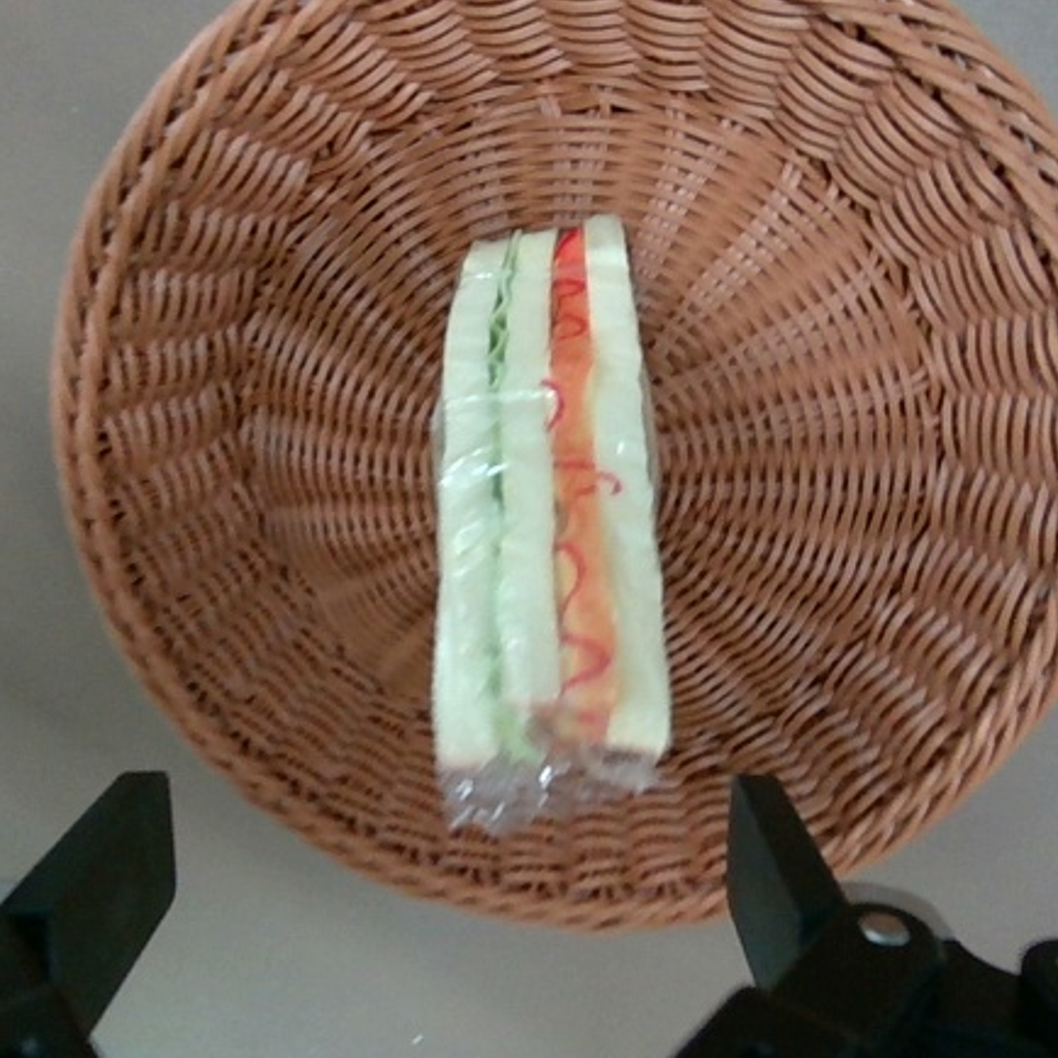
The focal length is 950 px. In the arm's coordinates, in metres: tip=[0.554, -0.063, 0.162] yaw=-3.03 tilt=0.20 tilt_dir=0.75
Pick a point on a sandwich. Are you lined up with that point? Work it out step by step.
Sandwich: pixel (552, 525)
Spot straight below the gripper: (492, 701)
Error right in the picture ≈ 0.008 m
Error up in the picture ≈ 0.027 m
Picture right, in the arm's axes = (cos(yaw), sin(yaw)) = (cos(-3.03), sin(-3.03)) = (-0.994, -0.111)
Picture up, in the arm's axes = (-sin(yaw), cos(yaw)) = (0.111, -0.994)
Move = error right · picture right + error up · picture up = 0.008 · (-0.994, -0.111) + 0.027 · (0.111, -0.994) = (-0.005, -0.028) m
Goal = tip + move = (0.554, -0.063) + (-0.005, -0.028) = (0.549, -0.091) m
Length of the move = √((-0.005)² + (-0.028)²) = 0.028 m
Lined up (within 0.02 m)? 0.028 ≥ 0.02, so no
